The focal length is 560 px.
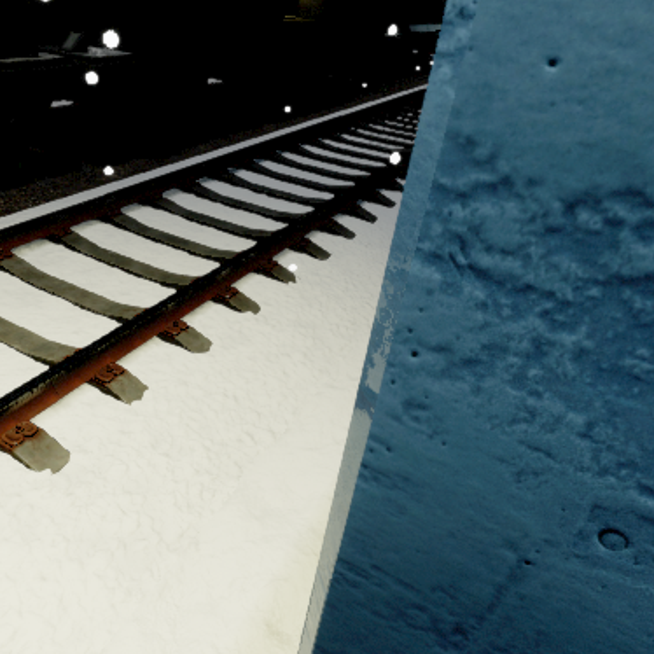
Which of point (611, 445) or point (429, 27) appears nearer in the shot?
point (611, 445)

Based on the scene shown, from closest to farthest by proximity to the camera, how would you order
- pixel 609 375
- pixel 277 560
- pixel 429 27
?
pixel 609 375 < pixel 277 560 < pixel 429 27

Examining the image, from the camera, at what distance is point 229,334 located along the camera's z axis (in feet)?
15.1

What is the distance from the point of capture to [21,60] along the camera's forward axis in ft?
21.2

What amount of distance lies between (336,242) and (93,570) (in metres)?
4.74

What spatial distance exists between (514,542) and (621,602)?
6.9 inches

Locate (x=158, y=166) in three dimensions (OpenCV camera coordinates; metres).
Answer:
(-2.76, -2.58, 8.69)

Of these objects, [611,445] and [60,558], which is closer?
[611,445]

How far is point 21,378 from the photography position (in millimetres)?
3683

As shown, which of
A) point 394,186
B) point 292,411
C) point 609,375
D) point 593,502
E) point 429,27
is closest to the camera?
point 609,375

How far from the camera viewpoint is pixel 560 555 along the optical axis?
1009mm

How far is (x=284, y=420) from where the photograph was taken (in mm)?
3998

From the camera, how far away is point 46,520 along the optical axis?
2.80 meters

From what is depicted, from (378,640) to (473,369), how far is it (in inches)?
30.1

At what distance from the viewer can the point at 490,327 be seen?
2.90 ft

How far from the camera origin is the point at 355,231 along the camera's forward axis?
7046mm

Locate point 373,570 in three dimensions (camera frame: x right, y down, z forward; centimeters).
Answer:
(9, 52, 122)

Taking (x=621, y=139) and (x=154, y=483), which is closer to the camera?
(x=621, y=139)

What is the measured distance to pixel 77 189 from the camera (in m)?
7.33

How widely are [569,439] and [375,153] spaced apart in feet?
34.3

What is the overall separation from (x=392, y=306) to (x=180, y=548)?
2.53 m

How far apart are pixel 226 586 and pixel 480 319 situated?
248 cm

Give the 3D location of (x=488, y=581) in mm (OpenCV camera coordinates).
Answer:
(290, 474, 1099)
